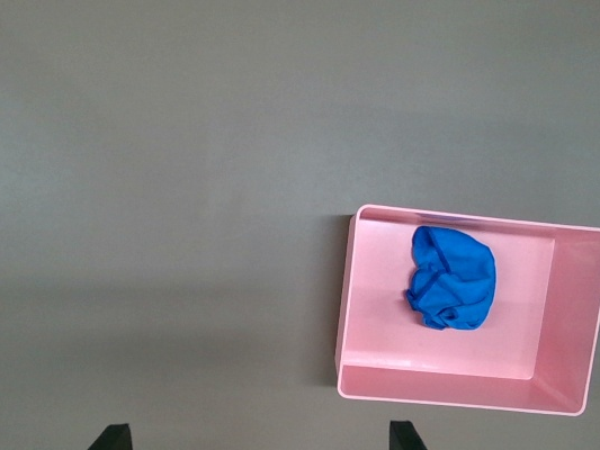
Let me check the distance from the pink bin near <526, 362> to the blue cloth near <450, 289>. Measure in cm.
19.0cm.
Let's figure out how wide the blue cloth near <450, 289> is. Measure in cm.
10.7cm.
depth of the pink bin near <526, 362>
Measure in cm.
65.3cm.
